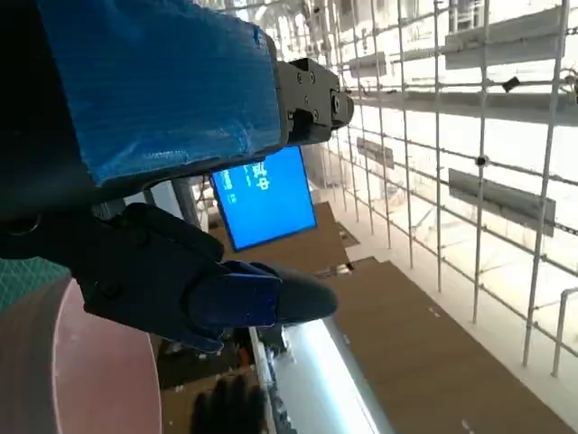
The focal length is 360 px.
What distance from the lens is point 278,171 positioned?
1.40 meters

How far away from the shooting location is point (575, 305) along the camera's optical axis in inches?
102.96

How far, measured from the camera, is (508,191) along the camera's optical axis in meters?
3.01

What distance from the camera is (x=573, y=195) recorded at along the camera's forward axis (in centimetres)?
250.5

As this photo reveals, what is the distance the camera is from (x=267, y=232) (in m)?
1.45

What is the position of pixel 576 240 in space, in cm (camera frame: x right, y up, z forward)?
(210.5, -15.1, 255.3)

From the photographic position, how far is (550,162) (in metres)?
2.58

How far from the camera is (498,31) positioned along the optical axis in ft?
8.77

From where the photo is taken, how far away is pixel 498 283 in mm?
3305

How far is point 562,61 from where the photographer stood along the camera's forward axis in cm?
228.8
